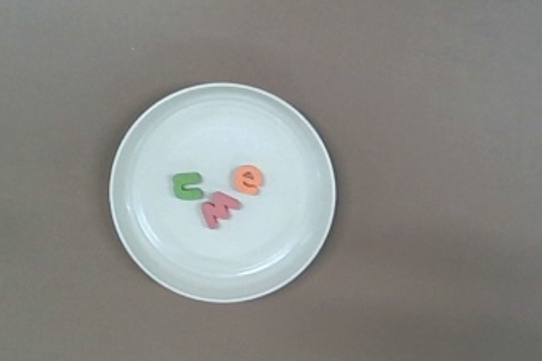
Query: The plate at (212,249) — depth in centimetres? Leave out the unit.
Result: 57.8
Query: Does the plate at (212,249) measure wider than 11 cm across?
Result: Yes
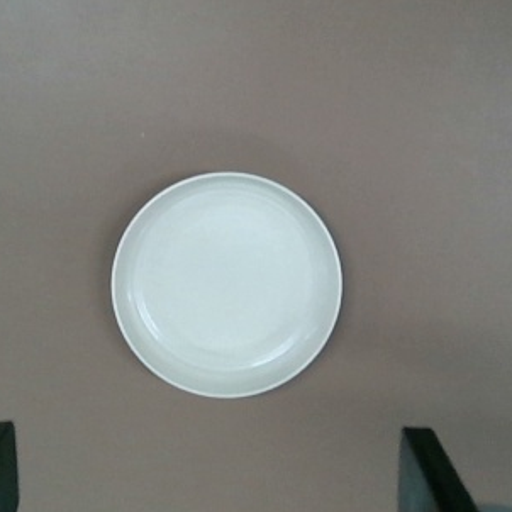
Query: The plate at (228,275) — depth in centimetres? Leave out the unit.
Result: 58.4
